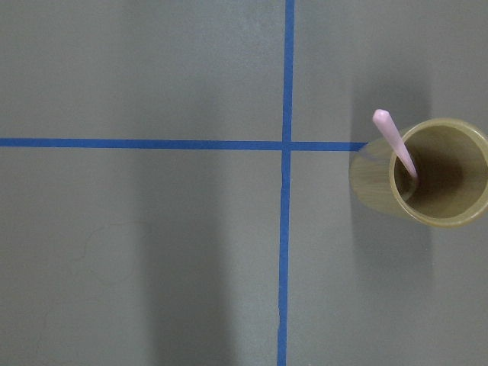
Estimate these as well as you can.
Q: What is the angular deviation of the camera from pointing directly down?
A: 3°
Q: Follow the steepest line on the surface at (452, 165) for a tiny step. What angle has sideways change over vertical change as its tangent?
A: 0°
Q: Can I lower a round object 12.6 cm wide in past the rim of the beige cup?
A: no
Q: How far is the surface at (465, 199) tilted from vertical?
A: 0°
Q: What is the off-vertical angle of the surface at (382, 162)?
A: 0°
